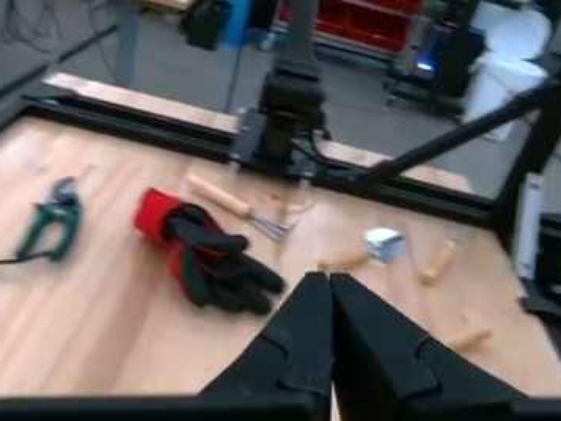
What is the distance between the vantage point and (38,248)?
1.657ft

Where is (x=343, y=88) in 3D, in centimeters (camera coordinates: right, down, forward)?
(50.7, -98.0, 409.6)

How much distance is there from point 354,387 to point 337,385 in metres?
0.01

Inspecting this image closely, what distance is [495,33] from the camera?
3.74 metres

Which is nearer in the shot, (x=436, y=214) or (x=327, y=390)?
(x=327, y=390)

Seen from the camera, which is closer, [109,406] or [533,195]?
[109,406]

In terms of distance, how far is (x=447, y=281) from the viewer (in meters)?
0.64

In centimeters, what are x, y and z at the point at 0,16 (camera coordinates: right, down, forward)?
(-183.1, -127.1, 332.0)

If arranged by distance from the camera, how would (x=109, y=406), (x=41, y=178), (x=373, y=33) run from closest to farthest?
(x=109, y=406) < (x=41, y=178) < (x=373, y=33)

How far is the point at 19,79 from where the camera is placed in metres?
2.82

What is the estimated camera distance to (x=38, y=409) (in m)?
0.04

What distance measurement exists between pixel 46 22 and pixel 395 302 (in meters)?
3.68

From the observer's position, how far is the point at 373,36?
4.50 m

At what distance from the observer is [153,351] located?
0.44 metres

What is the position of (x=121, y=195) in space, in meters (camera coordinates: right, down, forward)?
(-0.195, -0.018, 0.626)

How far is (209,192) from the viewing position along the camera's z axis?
0.66 metres

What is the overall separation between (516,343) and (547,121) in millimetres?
320

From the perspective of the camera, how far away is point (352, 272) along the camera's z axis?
0.61 m

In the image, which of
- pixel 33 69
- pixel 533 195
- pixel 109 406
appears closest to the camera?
pixel 109 406

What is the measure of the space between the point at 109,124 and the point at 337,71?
397.2cm

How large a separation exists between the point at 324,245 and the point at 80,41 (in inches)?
131.09

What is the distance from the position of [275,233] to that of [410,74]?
403.5 centimetres
